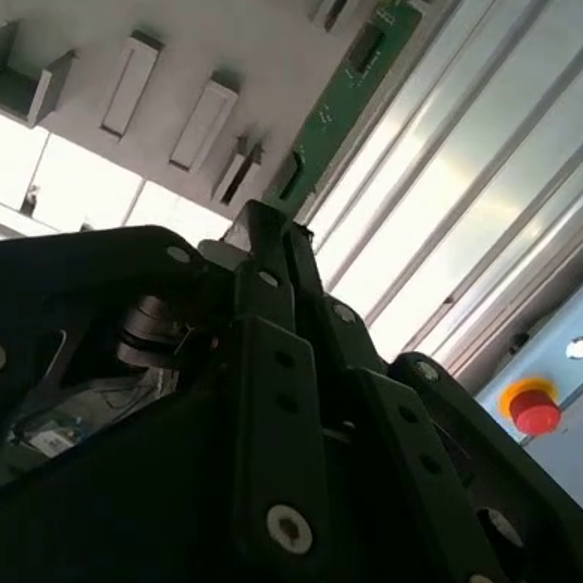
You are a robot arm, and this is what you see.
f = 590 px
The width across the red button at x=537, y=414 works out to 3.0 cm.
